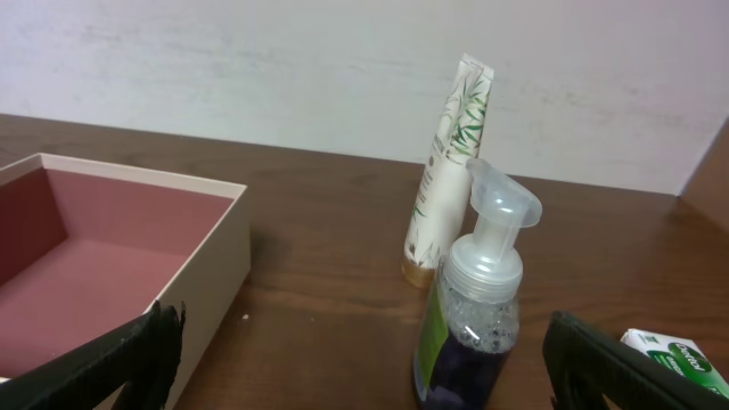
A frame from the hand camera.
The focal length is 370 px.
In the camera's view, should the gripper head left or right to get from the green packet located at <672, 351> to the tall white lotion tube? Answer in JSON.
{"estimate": "left"}
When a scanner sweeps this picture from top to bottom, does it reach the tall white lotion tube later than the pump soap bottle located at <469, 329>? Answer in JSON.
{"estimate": "no"}
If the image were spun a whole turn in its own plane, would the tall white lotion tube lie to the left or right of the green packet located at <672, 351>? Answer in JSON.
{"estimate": "left"}
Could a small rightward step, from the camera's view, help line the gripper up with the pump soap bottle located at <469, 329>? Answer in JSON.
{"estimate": "yes"}
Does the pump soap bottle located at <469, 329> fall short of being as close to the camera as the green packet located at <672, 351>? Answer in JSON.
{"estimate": "no"}
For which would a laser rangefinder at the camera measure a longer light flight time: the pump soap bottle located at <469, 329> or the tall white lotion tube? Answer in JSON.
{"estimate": "the tall white lotion tube"}
